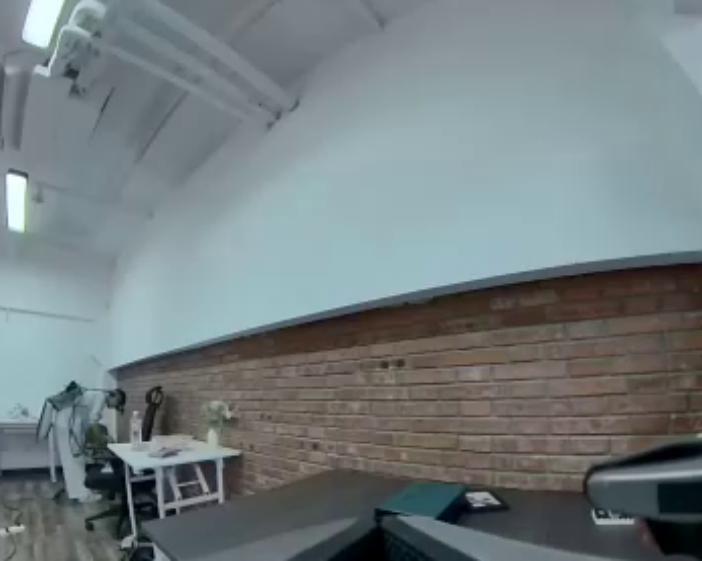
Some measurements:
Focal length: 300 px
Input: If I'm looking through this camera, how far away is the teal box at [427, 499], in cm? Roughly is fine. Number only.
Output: 58
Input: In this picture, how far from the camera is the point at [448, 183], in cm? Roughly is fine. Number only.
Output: 103
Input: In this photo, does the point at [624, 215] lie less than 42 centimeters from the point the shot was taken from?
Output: no
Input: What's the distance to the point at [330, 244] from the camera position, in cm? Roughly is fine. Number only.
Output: 129
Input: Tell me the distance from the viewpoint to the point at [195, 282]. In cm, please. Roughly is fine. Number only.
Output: 202
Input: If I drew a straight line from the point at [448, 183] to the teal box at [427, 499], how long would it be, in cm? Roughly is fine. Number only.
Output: 97
